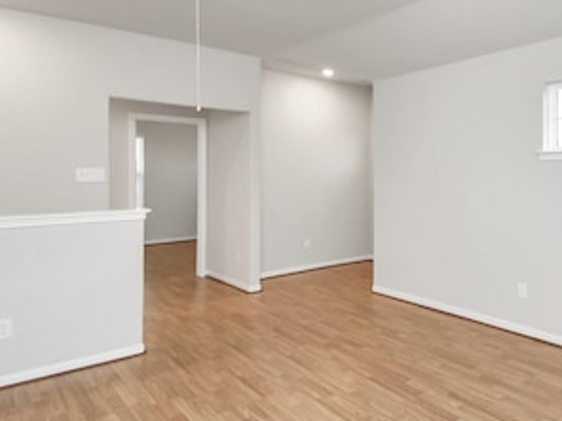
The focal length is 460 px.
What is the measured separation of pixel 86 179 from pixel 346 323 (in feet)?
8.69

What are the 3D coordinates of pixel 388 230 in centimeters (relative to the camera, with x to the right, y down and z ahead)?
(127, 23, 522)

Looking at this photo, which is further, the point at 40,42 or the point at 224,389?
the point at 40,42

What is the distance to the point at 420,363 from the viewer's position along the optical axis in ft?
10.9

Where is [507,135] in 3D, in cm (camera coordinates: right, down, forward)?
(201, -66, 369)

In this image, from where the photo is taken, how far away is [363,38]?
4090mm

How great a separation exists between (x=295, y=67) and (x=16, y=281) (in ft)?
12.0

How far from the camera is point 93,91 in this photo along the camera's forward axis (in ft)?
15.3

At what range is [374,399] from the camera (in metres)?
2.88

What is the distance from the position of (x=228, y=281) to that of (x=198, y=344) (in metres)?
2.02

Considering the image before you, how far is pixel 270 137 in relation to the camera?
6.20m

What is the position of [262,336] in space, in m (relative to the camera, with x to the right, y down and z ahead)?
(-0.08, 1.04, 4.15)

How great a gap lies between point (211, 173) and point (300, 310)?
92.5 inches

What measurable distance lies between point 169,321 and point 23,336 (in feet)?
4.28

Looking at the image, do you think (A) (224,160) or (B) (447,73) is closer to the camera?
(B) (447,73)

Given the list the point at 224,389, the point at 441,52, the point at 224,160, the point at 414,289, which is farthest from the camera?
the point at 224,160

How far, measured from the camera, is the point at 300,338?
4.04 meters

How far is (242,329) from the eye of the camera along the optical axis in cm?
439

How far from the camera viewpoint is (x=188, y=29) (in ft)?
14.6

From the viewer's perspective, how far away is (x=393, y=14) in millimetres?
3496

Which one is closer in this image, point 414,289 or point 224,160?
point 414,289

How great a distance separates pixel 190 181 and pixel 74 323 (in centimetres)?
645

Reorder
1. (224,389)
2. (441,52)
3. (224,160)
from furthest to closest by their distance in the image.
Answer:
1. (224,160)
2. (441,52)
3. (224,389)
